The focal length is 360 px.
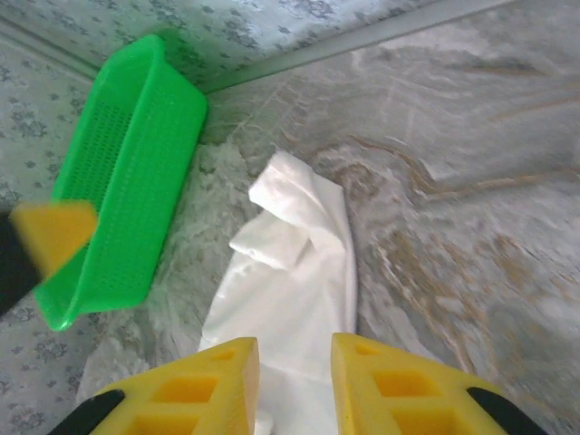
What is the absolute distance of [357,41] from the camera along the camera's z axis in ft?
1.114

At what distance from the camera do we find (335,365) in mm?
88

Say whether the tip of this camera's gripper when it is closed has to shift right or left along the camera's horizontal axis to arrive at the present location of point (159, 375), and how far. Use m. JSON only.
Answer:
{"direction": "left", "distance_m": 0.027}

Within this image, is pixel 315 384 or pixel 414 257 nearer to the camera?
pixel 414 257

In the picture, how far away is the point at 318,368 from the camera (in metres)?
0.263

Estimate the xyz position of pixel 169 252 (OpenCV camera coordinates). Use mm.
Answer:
(-160, 45, 463)

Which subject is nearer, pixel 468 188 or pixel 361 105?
pixel 468 188

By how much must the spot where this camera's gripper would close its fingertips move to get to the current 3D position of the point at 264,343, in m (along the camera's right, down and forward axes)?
(-0.024, 0.073, 0.212)

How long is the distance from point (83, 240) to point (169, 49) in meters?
0.397

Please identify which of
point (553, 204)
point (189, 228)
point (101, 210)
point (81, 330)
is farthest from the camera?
point (81, 330)

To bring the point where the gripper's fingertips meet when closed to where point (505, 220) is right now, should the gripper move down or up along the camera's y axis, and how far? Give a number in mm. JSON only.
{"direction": "up", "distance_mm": 34}

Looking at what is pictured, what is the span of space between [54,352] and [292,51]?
0.612 metres

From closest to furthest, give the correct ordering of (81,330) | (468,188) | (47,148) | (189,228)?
(468,188) → (189,228) → (47,148) → (81,330)

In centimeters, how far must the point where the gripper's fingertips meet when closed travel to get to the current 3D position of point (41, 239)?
13.9

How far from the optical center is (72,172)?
56.5cm

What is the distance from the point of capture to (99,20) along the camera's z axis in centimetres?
46.0

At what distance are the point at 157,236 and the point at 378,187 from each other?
0.308 metres

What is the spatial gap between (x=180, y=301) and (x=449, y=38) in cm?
37.3

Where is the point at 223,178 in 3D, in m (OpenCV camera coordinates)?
(-0.080, -0.046, 0.420)

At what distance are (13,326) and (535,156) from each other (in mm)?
707

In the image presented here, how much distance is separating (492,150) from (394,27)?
0.161 m

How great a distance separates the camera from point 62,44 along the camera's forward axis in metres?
0.543

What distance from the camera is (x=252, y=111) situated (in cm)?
41.6

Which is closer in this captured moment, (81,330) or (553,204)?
(553,204)

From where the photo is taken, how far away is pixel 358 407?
0.205 ft

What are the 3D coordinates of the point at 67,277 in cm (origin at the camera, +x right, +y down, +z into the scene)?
(-32.2, 8.6, 50.5)

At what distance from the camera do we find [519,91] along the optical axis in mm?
218
